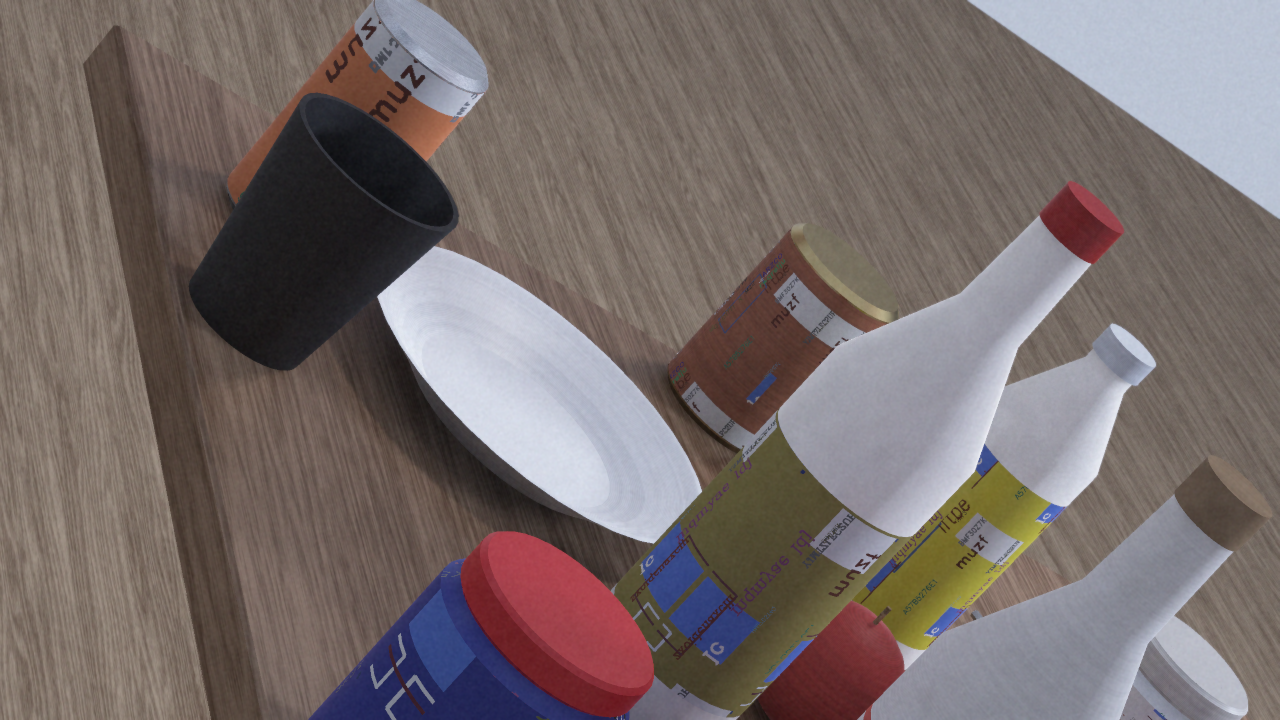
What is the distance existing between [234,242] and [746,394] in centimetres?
39.3

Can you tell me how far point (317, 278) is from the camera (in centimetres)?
143.6

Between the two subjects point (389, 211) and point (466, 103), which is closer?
point (389, 211)

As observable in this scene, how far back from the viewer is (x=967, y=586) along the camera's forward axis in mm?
1679

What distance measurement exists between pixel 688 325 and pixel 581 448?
2.49 metres

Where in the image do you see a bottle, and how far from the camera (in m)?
[843,476], 1.355 m

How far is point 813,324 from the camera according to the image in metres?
1.74

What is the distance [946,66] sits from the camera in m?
6.18

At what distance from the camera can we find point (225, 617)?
50.91 inches

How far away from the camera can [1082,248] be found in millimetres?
1336

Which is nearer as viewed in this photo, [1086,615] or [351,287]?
[1086,615]

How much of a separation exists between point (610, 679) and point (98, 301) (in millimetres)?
1958

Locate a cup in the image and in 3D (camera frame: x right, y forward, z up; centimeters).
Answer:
[319,233], at (-13.5, 142.5, 5.3)

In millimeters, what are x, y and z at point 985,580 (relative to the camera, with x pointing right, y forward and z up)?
(172, 1682, -110)

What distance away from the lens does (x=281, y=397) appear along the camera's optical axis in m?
1.45

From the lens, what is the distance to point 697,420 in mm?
1771

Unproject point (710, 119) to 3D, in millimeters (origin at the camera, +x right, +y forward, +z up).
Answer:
(101, 4864, 346)

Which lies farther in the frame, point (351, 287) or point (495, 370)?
point (495, 370)

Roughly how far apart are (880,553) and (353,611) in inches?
8.48
